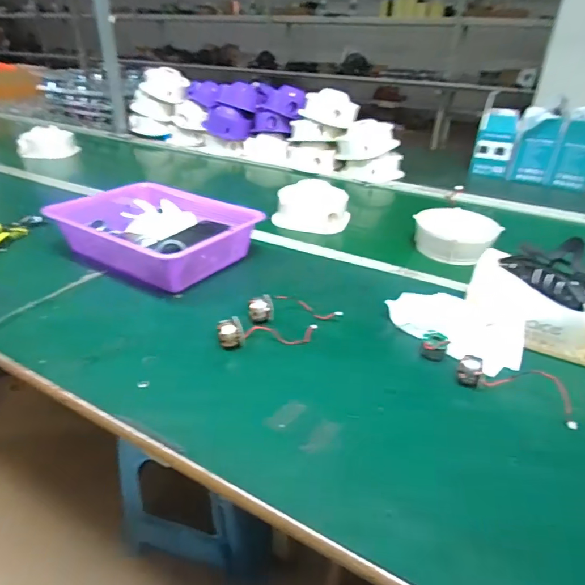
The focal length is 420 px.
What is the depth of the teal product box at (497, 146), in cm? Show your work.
Opposite edges: (502, 108), (487, 176)
Real span: about 18.5 cm
Span in the image = sqrt((502 - 487)^2 + (176 - 108)^2) = 70 px
Distance from the camera = focal length * real span / span in the image = 420 * 18.5 / 70 = 111.0 cm
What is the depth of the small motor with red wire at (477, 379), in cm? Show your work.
Opposite edges: (458, 362), (572, 407)
Real span: about 11.5 cm
Span in the image = sqrt((572 - 458)^2 + (407 - 362)^2) = 123 px
Distance from the camera = focal length * real span / span in the image = 420 * 11.5 / 123 = 39.3 cm
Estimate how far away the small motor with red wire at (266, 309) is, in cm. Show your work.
Opposite edges: (248, 316), (342, 312)
Real span: about 11.4 cm
Span in the image = sqrt((342 - 248)^2 + (316 - 312)^2) = 94 px
Distance from the camera = focal length * real span / span in the image = 420 * 11.4 / 94 = 50.9 cm
